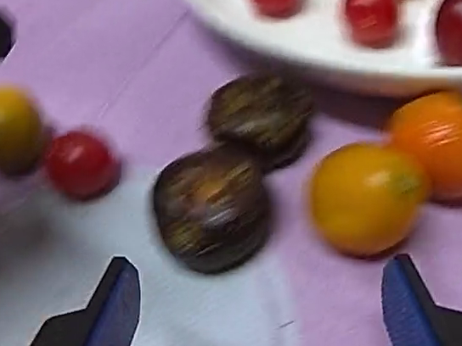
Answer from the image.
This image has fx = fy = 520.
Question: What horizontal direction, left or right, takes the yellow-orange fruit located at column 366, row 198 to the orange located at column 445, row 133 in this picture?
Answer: right

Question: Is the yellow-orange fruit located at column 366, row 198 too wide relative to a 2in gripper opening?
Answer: Nope

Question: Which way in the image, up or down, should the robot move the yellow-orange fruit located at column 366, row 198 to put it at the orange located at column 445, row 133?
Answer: up

